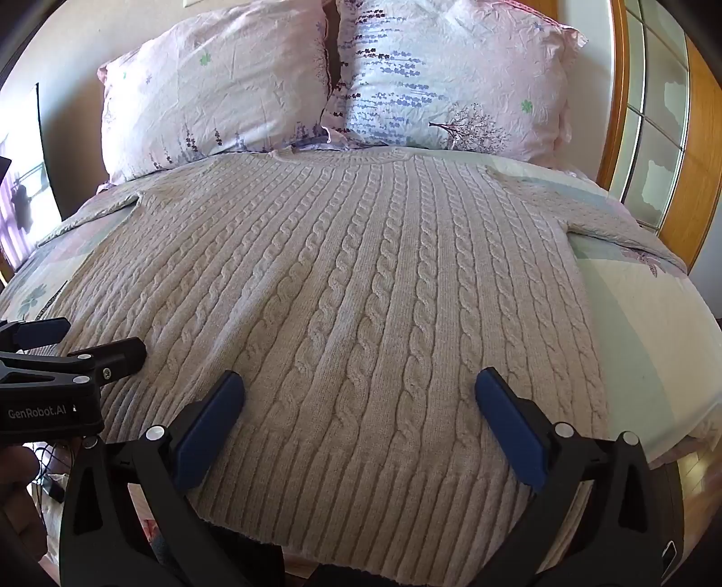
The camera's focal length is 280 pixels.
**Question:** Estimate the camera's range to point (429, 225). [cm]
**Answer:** 21.2

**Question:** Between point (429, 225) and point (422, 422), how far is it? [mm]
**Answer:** 156

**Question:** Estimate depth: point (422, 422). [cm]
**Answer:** 10.0

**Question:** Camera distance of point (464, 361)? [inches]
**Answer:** 4.8

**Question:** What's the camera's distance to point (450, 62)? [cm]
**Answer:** 30.9

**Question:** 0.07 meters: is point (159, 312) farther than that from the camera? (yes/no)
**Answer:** yes

